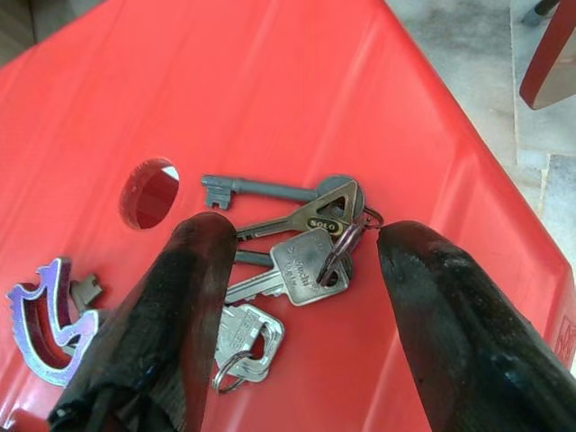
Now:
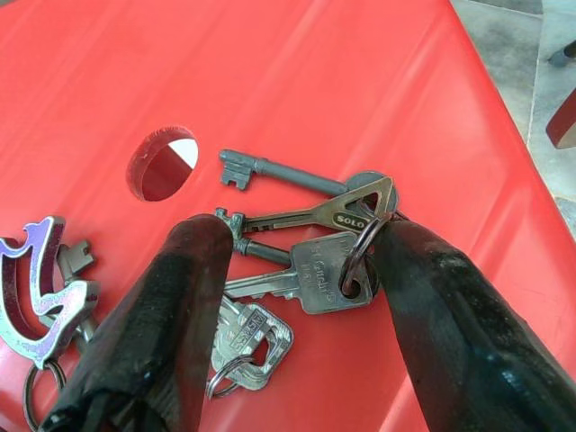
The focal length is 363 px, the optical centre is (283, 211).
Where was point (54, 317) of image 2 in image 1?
[74, 345]
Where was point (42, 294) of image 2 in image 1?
[61, 327]
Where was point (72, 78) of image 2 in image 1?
[58, 134]
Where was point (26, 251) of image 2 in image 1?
[42, 292]
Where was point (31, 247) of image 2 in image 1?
[45, 288]
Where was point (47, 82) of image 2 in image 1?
[38, 141]
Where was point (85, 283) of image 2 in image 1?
[96, 311]
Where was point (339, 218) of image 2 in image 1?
moved
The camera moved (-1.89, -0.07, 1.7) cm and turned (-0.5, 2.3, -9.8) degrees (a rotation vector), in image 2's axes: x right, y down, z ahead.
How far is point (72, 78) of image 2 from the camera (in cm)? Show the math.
Same point in image 1: (58, 134)
Lens distortion: small
Corrected for the turn = (58, 134) rotated by (0.5, -2.3, 9.8) degrees = (54, 89)
Parallax in x = 54 - 72 = -18 px
Pixels from centre = 54 - 283 = -229 px
Depth = (focal length * move right - pixels from centre * move ahead) / parallax = (363 * (-1.89) - (-229) * 1.7) / (-18) = (-686.07 - (-389.3)) / (-18) = -296.77 / (-18) = 16.5 cm
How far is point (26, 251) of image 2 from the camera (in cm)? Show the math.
Same point in image 1: (42, 292)
Lens distortion: small
Corrected for the turn = (42, 292) rotated by (0.5, -2.3, 9.8) degrees = (10, 246)
Parallax in x = 10 - 26 = -16 px
Pixels from centre = 10 - 283 = -273 px
Depth = (focal length * move right - pixels from centre * move ahead) / parallax = (363 * (-1.89) - (-273) * 1.7) / (-16) = (-686.07 - (-464.1)) / (-16) = -221.97 / (-16) = 13.9 cm
